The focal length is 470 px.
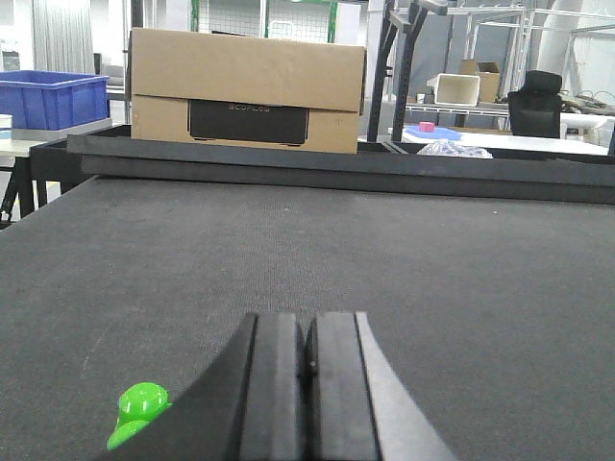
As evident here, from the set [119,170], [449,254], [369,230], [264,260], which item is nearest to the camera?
[264,260]

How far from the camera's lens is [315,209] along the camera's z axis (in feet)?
2.712

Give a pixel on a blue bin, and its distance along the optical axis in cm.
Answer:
(53,97), 144.0 cm

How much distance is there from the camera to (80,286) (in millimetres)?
508

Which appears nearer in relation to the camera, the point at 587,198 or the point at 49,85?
the point at 587,198

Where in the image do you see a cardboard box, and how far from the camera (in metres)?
[245,91], 0.937 metres

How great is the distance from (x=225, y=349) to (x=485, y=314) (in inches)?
18.59

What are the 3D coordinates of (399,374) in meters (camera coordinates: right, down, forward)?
(0.085, 0.137, 0.397)

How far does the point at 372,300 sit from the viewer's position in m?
0.517

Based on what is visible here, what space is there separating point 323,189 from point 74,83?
1.032 m

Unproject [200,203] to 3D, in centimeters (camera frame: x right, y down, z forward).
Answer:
(-16.7, -1.1, 82.2)

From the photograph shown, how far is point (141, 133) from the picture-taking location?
3.106 feet

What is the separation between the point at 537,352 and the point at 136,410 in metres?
0.357

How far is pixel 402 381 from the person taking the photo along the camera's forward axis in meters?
0.389

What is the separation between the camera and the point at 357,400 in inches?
3.14

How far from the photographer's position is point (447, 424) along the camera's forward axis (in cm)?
34.7

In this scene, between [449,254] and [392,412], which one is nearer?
[392,412]

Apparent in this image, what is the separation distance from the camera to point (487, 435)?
0.339 metres

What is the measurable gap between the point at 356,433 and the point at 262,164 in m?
0.889
